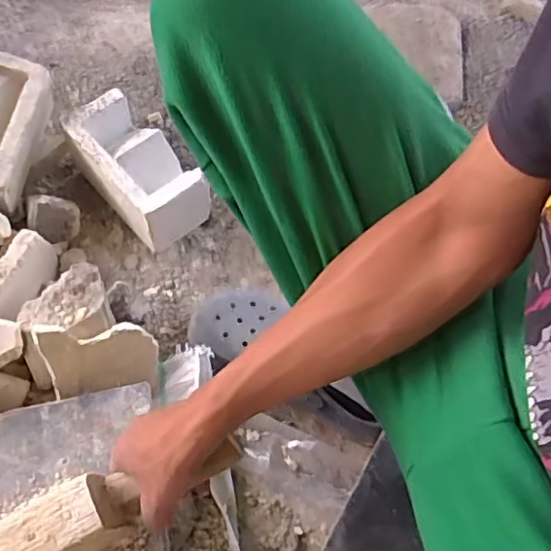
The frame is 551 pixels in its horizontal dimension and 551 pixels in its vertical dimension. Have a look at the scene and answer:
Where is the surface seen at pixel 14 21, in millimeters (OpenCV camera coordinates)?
(-450, -435, 989)

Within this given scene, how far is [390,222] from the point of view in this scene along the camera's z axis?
409 millimetres

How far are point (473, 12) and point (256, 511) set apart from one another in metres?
0.849

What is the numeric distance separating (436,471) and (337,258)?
0.157 m

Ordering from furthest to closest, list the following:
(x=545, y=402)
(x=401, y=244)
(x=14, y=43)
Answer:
(x=14, y=43), (x=401, y=244), (x=545, y=402)

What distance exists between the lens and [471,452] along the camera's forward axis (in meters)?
0.390

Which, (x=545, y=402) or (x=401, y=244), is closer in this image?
(x=545, y=402)

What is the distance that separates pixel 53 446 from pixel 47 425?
0.023m

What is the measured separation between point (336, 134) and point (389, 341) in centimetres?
14.8

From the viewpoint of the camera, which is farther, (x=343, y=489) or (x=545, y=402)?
(x=343, y=489)

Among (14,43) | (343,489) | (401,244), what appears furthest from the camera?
(14,43)

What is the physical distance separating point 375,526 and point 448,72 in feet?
2.177

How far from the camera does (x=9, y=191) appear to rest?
2.392 feet

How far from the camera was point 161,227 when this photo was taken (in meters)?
0.767

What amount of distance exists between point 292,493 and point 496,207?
42.9cm

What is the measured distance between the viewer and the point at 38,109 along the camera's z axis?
75.2 centimetres

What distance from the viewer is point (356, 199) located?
42.6cm

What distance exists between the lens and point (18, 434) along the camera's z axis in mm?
601

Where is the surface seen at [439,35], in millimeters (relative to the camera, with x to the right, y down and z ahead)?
(245, -363, 928)

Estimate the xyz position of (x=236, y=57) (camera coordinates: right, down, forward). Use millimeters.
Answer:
(-27, -144, 393)

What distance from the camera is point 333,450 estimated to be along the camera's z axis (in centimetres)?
67.7

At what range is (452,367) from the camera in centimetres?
41.5
